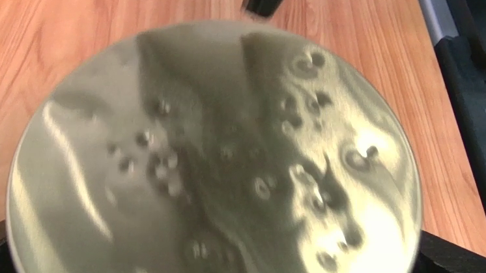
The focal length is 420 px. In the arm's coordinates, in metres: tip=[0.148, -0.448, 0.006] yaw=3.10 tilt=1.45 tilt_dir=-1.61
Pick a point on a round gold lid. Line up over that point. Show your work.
Round gold lid: at (214, 202)
Spot straight below the gripper: (204, 200)
Offset right in the image ≈ 0.004 m
Offset up in the image ≈ -0.033 m
Image right, in the arm's axes = (cos(yaw), sin(yaw)) = (cos(3.10), sin(3.10)) = (-0.999, 0.042)
Image up, in the arm's axes = (-sin(yaw), cos(yaw)) = (-0.042, -0.999)
Move = offset right × image right + offset up × image up = 0.004 × (-0.999, 0.042) + (-0.033) × (-0.042, -0.999) = (-0.003, 0.033) m
Target = tip + move = (0.148, -0.448) + (-0.003, 0.033) = (0.145, -0.415) m
Length of the move = √((-0.003)² + 0.033²) = 0.033 m
Lined up to begin with (within 0.02 m)? 0.033 ≥ 0.02, so no
